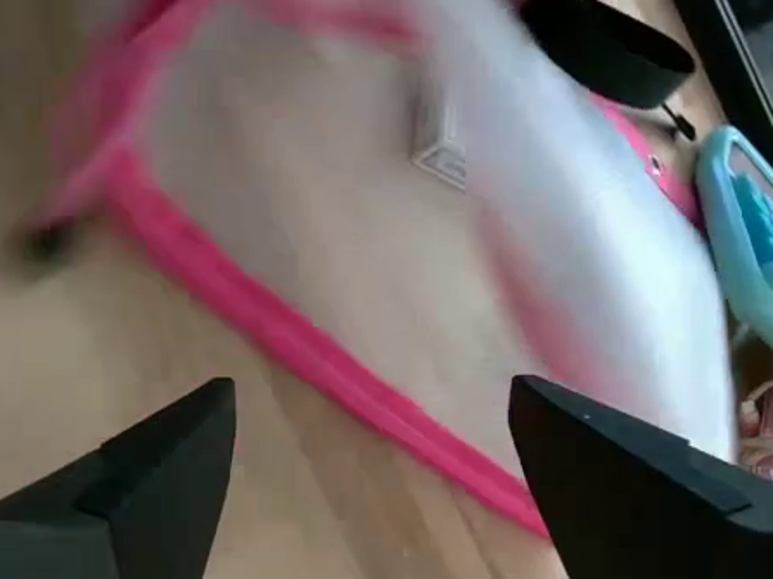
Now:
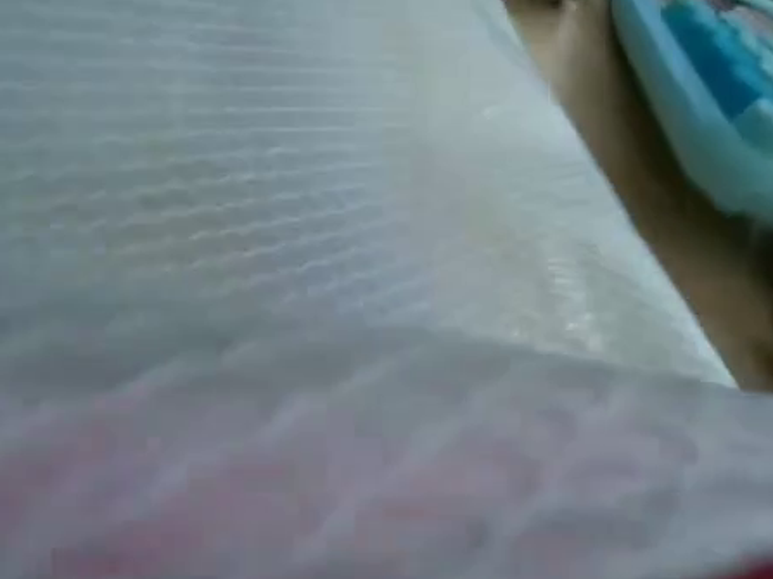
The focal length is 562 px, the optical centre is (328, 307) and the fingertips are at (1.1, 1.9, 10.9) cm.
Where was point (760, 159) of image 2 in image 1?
[769, 293]
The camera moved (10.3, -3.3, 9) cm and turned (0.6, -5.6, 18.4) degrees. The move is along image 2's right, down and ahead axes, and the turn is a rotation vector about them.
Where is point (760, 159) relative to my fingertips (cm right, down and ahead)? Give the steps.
Match in image 1: (769, 293)
Lens distortion: too large to triangulate
Depth by eye ≈ 15.5 cm
Right of the camera ≈ 12.1 cm
Down from the camera ≈ -4.1 cm
From the fingertips = (right, down, depth) − fingertips = (12.1, -4.1, 15.5) − (1.1, 1.9, 10.9) = (11.0, -6.0, 4.6) cm
Between the fingers? no
